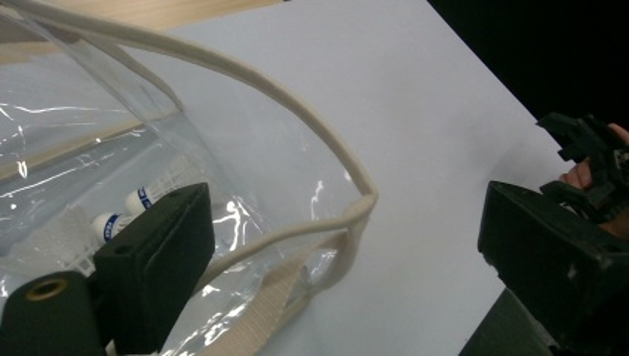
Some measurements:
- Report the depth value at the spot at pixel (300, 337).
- Roughly 29.9 cm from the viewpoint.
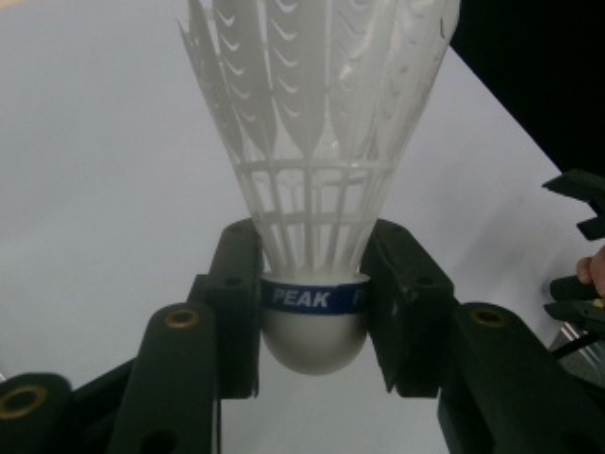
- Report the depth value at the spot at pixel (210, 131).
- Roughly 32.7 cm from the viewpoint.
